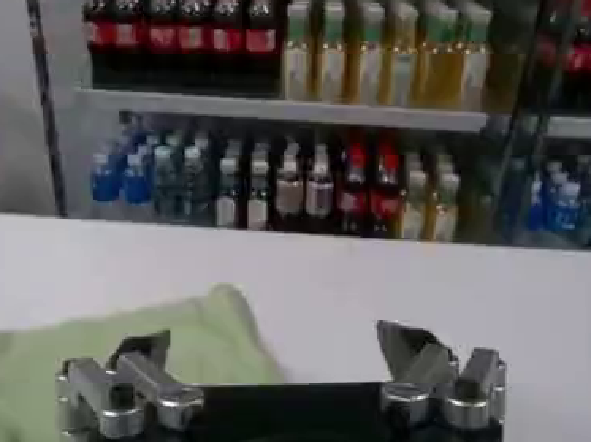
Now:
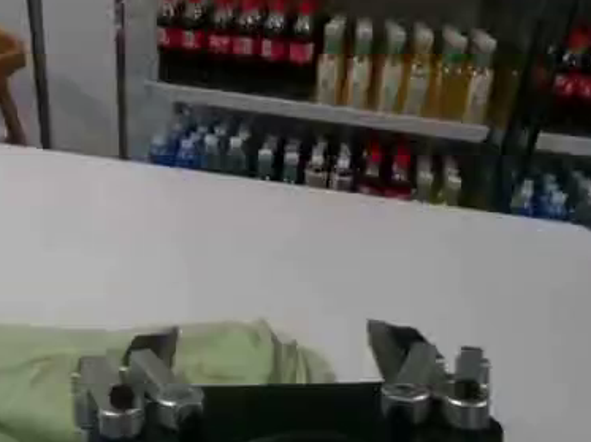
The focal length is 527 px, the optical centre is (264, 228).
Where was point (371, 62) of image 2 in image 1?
[345, 47]
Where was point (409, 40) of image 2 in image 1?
[388, 17]
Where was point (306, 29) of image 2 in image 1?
[265, 12]
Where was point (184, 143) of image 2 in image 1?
[131, 159]
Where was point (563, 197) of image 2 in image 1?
[576, 187]
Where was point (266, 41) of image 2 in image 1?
[219, 31]
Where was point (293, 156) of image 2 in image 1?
[262, 164]
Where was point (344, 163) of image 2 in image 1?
[322, 169]
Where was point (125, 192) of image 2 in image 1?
[9, 276]
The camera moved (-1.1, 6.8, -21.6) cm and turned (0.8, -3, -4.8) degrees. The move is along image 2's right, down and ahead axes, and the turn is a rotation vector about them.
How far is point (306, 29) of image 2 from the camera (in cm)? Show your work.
In image 1: (265, 12)
Lens distortion: small
With the camera's turn undone = (265, 12) rotated by (-0.8, 3, 4.8) degrees = (310, 22)
Parallax in y = 22 - 29 = -7 px, too small to triangulate
Depth ~ 128.7 cm
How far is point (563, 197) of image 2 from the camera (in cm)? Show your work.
In image 1: (576, 187)
Lens distortion: small
With the camera's turn undone = (576, 187) rotated by (-0.8, 3, 4.8) degrees = (616, 221)
Parallax in x = 616 - 563 = 53 px
Pixels from centre = 616 - 264 = 352 px
Depth = (focal length * move right - pixels from centre * move ahead) / parallax = (527 * (-1.1) - 352 * (-21.6)) / 53 = (-579.7 - (-7603.2)) / 53 = 7023.5 / 53 = 132.5 cm
